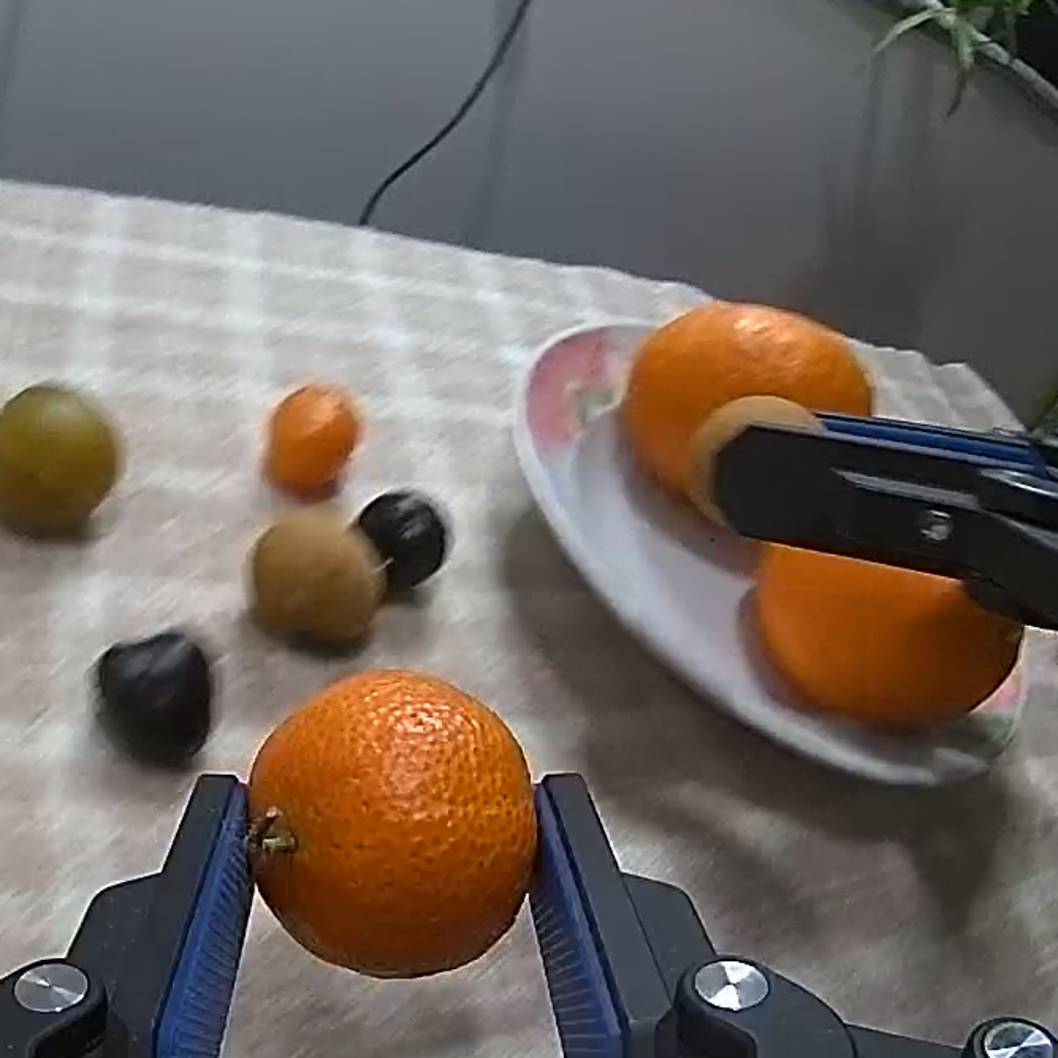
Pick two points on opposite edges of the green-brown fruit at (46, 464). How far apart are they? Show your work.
True size ≈ 3.5 cm
Opposite edges: (13, 532), (83, 392)
Size in the image = √((83 − 13)² + (532 − 392)²) = 157 px
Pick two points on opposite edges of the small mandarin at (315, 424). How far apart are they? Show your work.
True size ≈ 3.1 cm
Opposite edges: (284, 495), (333, 385)
Size in the image = √((333 − 284)² + (495 − 385)²) = 120 px
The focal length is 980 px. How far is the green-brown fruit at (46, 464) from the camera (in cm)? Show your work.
Distance from the camera = focal length × true size / size in the image = 980 × 3.5 / 157 = 21.8 cm
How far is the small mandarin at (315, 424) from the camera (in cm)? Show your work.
Distance from the camera = focal length × true size / size in the image = 980 × 3.1 / 120 = 25.3 cm
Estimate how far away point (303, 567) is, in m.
0.205
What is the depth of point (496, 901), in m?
0.103
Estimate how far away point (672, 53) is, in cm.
49.4
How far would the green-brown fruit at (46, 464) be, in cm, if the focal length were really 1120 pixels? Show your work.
Distance from the camera = focal length × true size / size in the image = 1120 × 3.5 / 157 = 25.0 cm
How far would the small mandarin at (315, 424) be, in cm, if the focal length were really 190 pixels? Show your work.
Distance from the camera = focal length × true size / size in the image = 190 × 3.1 / 120 = 4.9 cm
